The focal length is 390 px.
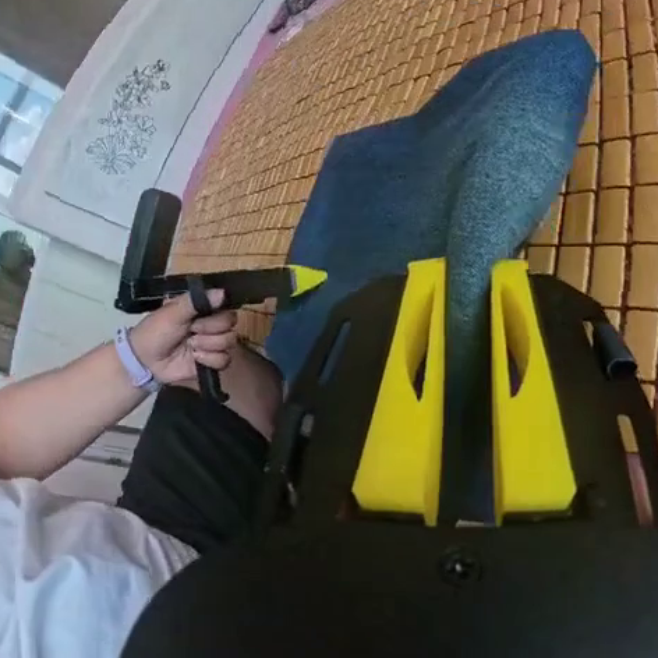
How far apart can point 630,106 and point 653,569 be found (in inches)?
11.54

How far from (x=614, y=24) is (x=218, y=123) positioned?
141.9 centimetres

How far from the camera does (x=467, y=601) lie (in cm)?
4.4

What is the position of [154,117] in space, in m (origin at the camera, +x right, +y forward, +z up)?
(-0.676, 1.249, 0.695)

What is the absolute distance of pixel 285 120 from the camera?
0.74 metres

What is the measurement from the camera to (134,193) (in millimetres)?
1288

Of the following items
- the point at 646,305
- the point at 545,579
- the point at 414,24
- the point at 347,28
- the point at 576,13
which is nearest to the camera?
the point at 545,579

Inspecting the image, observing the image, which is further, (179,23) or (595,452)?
(179,23)

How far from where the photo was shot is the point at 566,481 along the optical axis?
0.06 m

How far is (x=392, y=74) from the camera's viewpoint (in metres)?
0.46

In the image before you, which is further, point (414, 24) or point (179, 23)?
point (179, 23)

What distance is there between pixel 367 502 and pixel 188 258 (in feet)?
3.41

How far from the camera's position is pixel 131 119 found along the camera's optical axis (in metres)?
1.21

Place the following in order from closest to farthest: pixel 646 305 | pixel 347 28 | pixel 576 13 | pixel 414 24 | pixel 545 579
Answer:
pixel 545 579 → pixel 646 305 → pixel 576 13 → pixel 414 24 → pixel 347 28

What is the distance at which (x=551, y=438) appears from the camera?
6.2 centimetres

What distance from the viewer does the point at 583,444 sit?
5.9 centimetres

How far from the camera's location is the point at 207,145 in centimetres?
134.8

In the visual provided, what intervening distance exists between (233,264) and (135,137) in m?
0.91

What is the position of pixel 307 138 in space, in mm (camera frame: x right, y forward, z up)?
(-50, 610, 308)

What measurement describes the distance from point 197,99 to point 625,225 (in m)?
1.53

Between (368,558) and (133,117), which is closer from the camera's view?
(368,558)

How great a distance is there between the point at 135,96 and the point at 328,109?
1024 millimetres

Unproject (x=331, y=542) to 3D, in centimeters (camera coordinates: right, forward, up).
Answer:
(-0.2, 5.6, -3.2)
